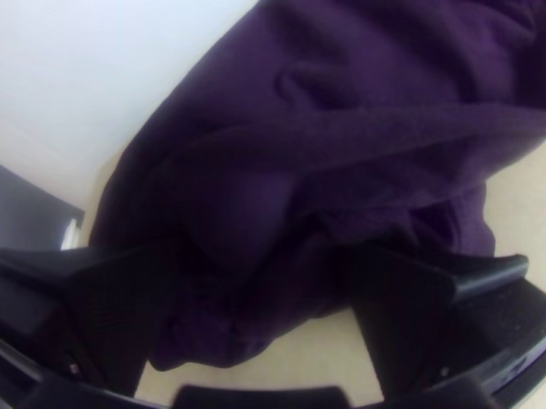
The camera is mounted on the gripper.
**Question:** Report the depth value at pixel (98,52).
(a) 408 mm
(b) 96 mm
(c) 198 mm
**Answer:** (a)

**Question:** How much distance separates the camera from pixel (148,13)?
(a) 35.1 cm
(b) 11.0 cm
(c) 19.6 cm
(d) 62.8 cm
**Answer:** (a)

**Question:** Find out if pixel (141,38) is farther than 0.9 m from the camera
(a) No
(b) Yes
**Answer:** (a)

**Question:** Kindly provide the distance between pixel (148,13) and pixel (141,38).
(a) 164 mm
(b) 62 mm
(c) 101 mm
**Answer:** (b)

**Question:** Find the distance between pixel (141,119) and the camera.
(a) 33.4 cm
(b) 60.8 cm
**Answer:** (b)

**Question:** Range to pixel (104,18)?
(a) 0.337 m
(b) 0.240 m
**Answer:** (a)

